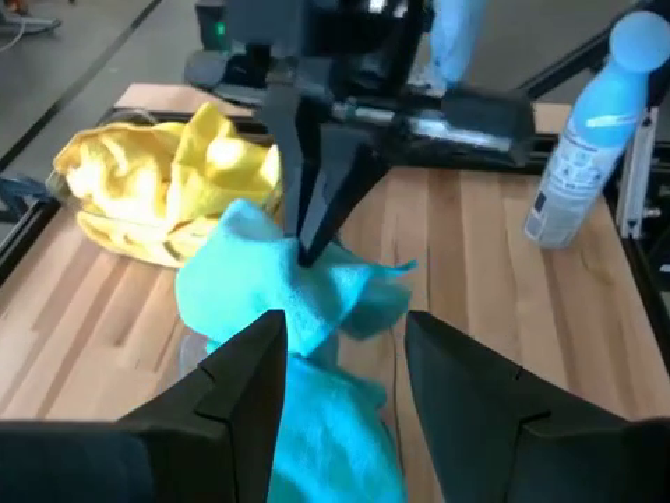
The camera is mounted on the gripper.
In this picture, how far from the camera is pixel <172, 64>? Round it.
Approx. 107 inches.

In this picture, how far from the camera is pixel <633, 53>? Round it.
Approx. 15 inches.

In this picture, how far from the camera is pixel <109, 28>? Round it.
Approx. 122 inches.

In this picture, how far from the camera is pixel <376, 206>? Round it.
Approx. 24 inches.

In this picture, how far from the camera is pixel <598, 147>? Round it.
Approx. 17 inches.

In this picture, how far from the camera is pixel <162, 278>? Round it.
Approx. 21 inches.

